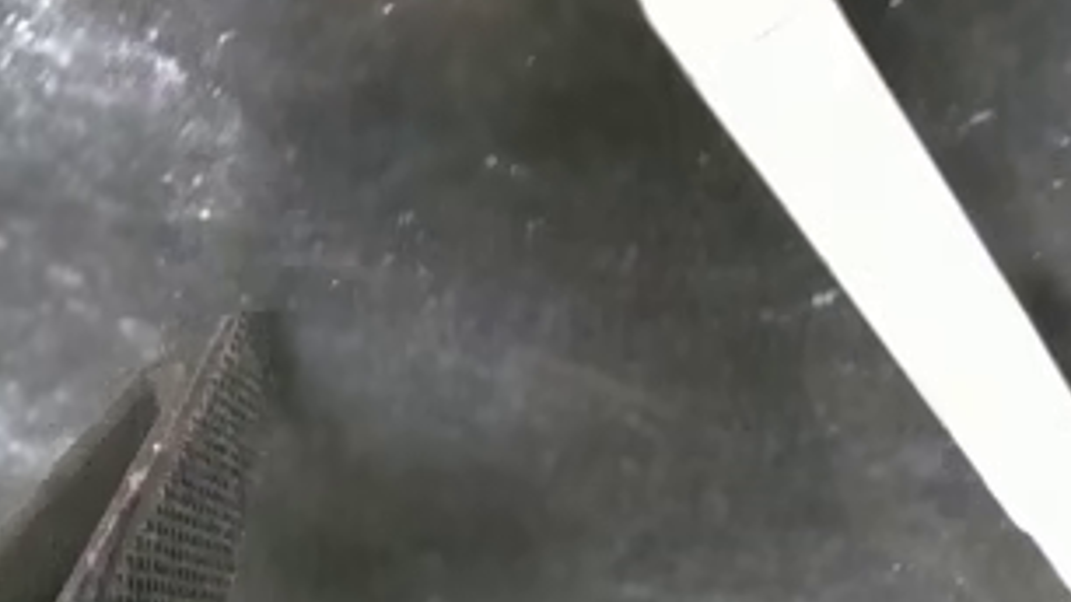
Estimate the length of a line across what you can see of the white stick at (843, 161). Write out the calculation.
Actual span ~ 1.6 cm
Edges: (785, 201), (904, 121)
Apparent span = sqrt((904 - 785)**2 + (201 - 121)**2) = 143 px
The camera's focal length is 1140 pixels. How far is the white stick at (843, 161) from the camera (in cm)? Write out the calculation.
Depth = focal length * actual span / apparent span = 1140 * 1.6 / 143 = 12.8 cm
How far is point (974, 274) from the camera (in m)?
0.146
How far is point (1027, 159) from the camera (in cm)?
13.8
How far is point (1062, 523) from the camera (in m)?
0.173
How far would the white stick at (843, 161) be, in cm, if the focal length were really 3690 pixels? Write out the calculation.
Depth = focal length * actual span / apparent span = 3690 * 1.6 / 143 = 41.3 cm
